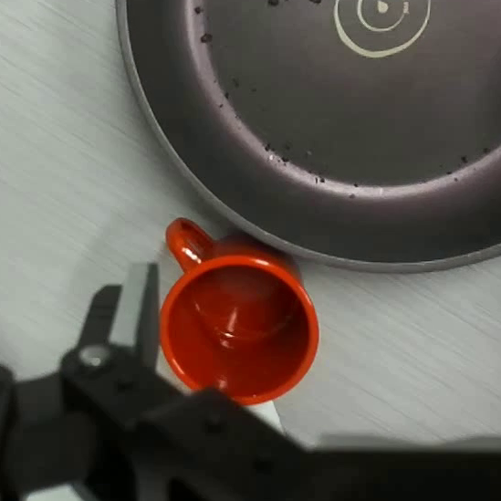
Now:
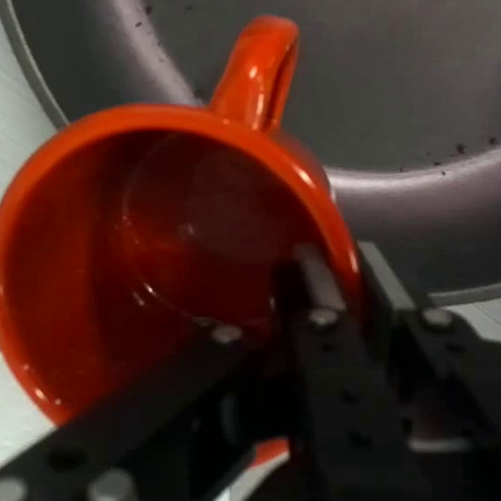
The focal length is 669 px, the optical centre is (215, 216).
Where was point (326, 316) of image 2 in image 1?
on the gripper
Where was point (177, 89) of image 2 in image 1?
[254, 144]
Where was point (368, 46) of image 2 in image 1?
[380, 91]
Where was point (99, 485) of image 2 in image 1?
on the gripper
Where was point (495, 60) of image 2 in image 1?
[471, 91]
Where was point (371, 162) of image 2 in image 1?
[396, 175]
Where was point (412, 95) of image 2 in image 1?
[417, 122]
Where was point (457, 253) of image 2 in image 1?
[468, 227]
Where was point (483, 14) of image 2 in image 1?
[456, 60]
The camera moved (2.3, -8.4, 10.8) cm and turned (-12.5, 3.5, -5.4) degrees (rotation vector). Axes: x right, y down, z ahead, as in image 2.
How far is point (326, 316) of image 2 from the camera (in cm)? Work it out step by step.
Same point in image 1: it moves with the camera, so can't triangulate
Estimated depth ≈ 13.0 cm
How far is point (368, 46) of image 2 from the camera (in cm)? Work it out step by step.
Same point in image 1: (380, 91)
Lens distortion: small
Corrected for the turn = (380, 91) rotated by (12.5, -3.5, 5.4) degrees = (365, -50)
Parallax in y = -50 − 46 = -96 px
Pixels from centre = -50 − 216 = -266 px
Depth = (focal length × move down − pixels from centre × move ahead) ÷ parallax = (669 × (-8.4) − (-266) × 10.8) ÷ (-96) = (-5619.6 − (-2872.8)) ÷ (-96) = -2746.8 ÷ (-96) = 28.6 cm
